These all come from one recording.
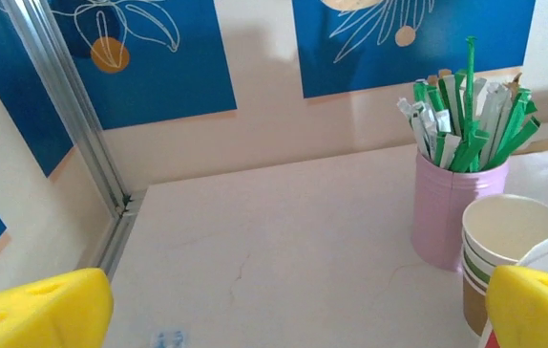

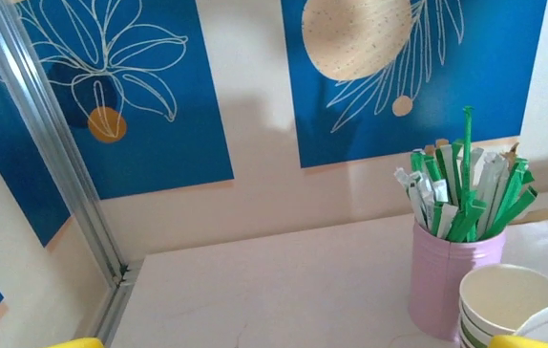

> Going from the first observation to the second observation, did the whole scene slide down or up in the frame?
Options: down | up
down
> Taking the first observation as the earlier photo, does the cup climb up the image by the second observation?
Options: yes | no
no
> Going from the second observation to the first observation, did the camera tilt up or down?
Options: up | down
down
